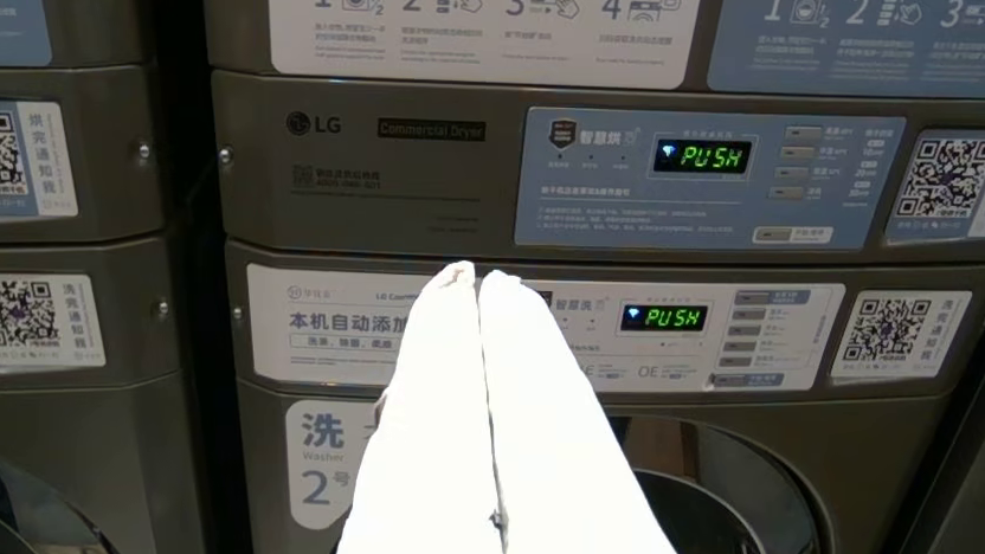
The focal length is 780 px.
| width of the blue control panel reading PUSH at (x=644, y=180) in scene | 10.2 centimeters |
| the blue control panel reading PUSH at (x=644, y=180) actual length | 28.0 centimeters |
